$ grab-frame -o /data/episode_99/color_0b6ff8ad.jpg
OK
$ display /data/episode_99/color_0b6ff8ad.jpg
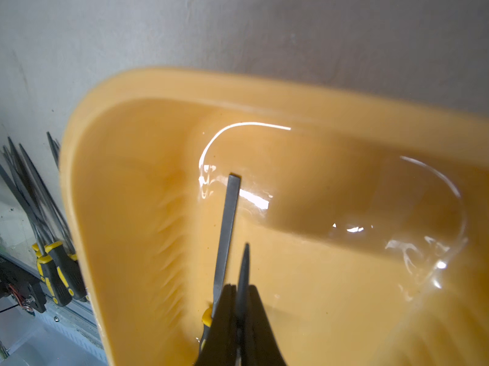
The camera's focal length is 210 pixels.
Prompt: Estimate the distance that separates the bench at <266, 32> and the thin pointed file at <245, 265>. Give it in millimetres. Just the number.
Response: 98

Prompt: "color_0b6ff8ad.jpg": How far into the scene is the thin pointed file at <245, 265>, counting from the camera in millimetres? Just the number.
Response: 96

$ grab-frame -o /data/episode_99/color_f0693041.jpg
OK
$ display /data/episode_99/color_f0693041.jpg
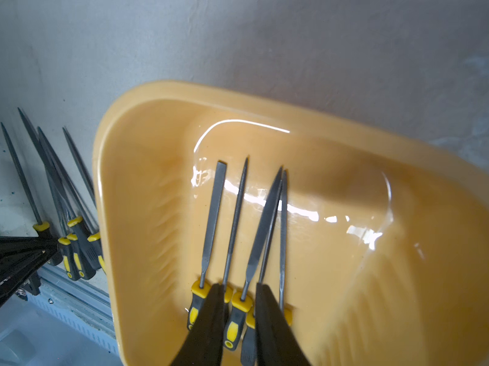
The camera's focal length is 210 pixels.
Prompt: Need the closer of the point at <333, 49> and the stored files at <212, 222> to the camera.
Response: point at <333, 49>

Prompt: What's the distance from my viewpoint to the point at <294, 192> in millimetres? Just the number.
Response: 135

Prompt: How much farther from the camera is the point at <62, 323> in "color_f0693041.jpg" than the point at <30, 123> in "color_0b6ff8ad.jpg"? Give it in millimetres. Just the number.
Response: 188

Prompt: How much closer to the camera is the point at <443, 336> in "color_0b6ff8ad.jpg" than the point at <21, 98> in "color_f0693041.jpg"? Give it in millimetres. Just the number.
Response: 98

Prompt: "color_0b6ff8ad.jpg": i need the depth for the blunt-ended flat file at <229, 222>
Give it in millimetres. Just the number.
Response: 128

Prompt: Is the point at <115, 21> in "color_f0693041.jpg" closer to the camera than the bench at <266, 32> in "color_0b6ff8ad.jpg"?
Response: No.

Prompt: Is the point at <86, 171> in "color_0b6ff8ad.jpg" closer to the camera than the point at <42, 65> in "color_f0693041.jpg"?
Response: Yes.

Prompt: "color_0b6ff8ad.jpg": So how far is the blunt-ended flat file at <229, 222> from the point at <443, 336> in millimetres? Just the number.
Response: 115

